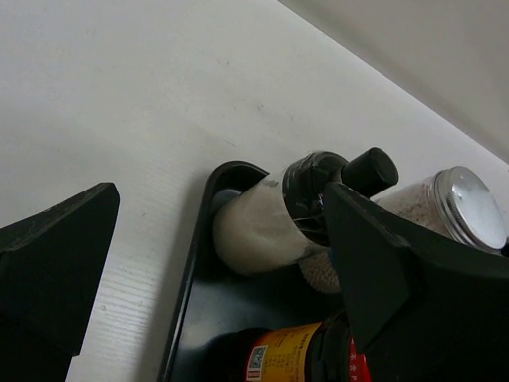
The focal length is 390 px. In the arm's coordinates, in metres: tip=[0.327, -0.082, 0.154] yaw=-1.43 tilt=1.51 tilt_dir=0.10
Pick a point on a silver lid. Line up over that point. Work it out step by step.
Silver lid: at (464, 201)
Spot straight below the gripper: (100, 283)
Offset right in the image ~ 0.172 m
Offset up in the image ~ 0.037 m
Image right, in the arm's axes = (cos(yaw), sin(yaw)) = (cos(-1.43), sin(-1.43)) = (0.140, -0.990)
Image up, in the arm's axes = (-sin(yaw), cos(yaw)) = (0.990, 0.140)
Move = offset right * image right + offset up * image up = 0.172 * (0.140, -0.990) + 0.037 * (0.990, 0.140) = (0.061, -0.165) m
Goal = tip + move = (0.327, -0.082) + (0.061, -0.165) = (0.388, -0.247) m
Distance to move = sqrt(0.061**2 + (-0.165)**2) = 0.176 m
Lined up already (within 0.02 m)? 0.176 >= 0.02, so no
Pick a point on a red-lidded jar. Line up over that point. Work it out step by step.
Red-lidded jar: at (314, 352)
Spot straight below the gripper: (100, 283)
Offset right in the image ~ 0.080 m
Offset up in the image ~ -0.047 m
Image right, in the arm's axes = (cos(yaw), sin(yaw)) = (cos(-1.43), sin(-1.43)) = (0.140, -0.990)
Image up, in the arm's axes = (-sin(yaw), cos(yaw)) = (0.990, 0.140)
Move = offset right * image right + offset up * image up = 0.080 * (0.140, -0.990) + (-0.047) * (0.990, 0.140) = (-0.035, -0.086) m
Goal = tip + move = (0.327, -0.082) + (-0.035, -0.086) = (0.292, -0.168) m
Distance to move = sqrt((-0.035)**2 + (-0.086)**2) = 0.093 m
Lined up already (within 0.02 m)? 0.093 >= 0.02, so no
